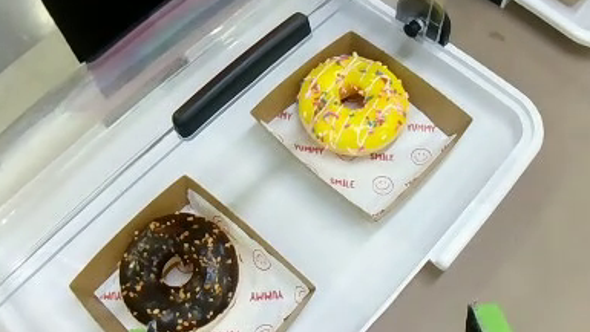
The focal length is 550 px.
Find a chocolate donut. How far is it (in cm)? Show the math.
Location: (184, 236)
Endpoints: (130, 312), (226, 235)
Size in pixels = sqrt((226 - 130)^2 + (312 - 235)^2) = 123 px
True size ≈ 9.3 cm
Depth = focal length * true size / size in pixels = 550 * 9.3 / 123 = 41.6 cm
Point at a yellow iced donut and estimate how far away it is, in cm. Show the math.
Location: (365, 124)
Endpoints: (316, 68), (391, 143)
Size in pixels = sqrt((391 - 316)^2 + (143 - 68)^2) = 106 px
True size ≈ 9.1 cm
Depth = focal length * true size / size in pixels = 550 * 9.1 / 106 = 47.2 cm
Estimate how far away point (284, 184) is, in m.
0.46
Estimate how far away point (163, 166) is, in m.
0.47
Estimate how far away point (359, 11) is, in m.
0.53
